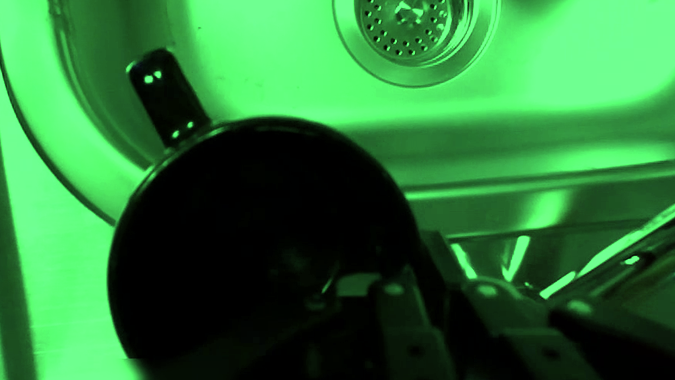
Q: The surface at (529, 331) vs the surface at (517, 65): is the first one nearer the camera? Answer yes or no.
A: yes
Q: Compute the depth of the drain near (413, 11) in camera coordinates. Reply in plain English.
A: The camera's distance to the drain near (413, 11) comes out to 428mm.
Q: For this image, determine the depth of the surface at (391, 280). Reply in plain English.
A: Looking through the camera, the surface at (391, 280) is about 131mm away.
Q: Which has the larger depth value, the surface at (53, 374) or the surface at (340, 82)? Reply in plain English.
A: Comparing the surface at (53, 374) with the surface at (340, 82), the object at greater depth is the surface at (340, 82).
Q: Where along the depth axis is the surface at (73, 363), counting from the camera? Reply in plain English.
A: The surface at (73, 363) is at a depth of 318mm.
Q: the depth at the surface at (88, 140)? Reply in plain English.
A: The range from the camera to the surface at (88, 140) is 241mm.
